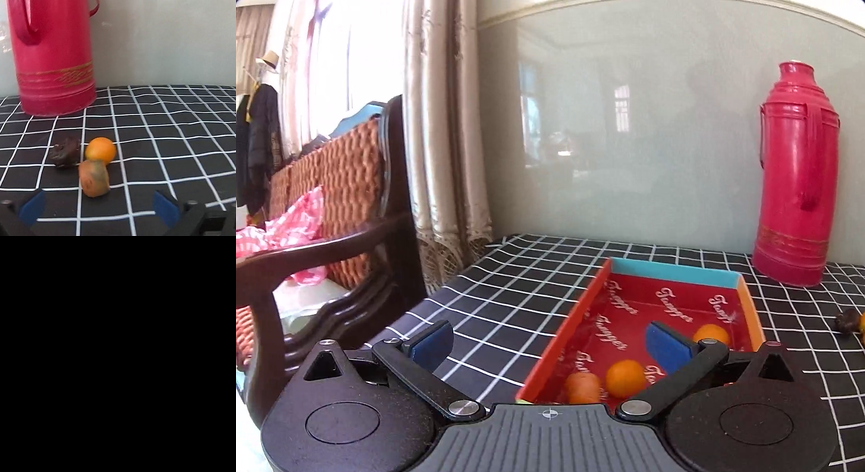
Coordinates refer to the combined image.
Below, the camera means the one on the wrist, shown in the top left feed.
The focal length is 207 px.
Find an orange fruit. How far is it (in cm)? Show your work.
Pixel: (100, 150)
Edges: (86, 145), (115, 154)
Size in the image = sqrt((115 - 86)^2 + (154 - 145)^2) = 30 px
Actual size: about 3.2 cm
Depth = focal length * actual size / size in the image = 207 * 3.2 / 30 = 22.1 cm
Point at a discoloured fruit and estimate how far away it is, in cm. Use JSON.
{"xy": [93, 179], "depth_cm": 17.7}
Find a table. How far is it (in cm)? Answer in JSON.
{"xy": [202, 148], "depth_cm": 24.2}
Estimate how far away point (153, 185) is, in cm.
19.8
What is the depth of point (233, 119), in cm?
30.2
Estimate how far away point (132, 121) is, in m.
0.307
